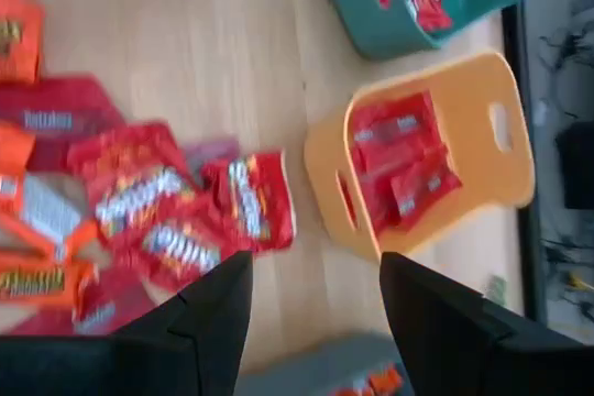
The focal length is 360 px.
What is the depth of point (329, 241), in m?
0.321
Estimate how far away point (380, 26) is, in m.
0.292
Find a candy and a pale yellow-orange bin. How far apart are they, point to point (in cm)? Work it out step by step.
Candy: pixel (2, 275), depth ≈ 19.9 cm
Pale yellow-orange bin: pixel (472, 84), depth ≈ 33.9 cm
Gap across the image ≈ 37.1 cm
Depth gap = 33.9 − 19.9 = 14.0 cm
Total distance = √(gap across the image² + depth gap²) = √(37.1² + 14.0²) = 39.7 cm
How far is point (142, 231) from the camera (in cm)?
23.2
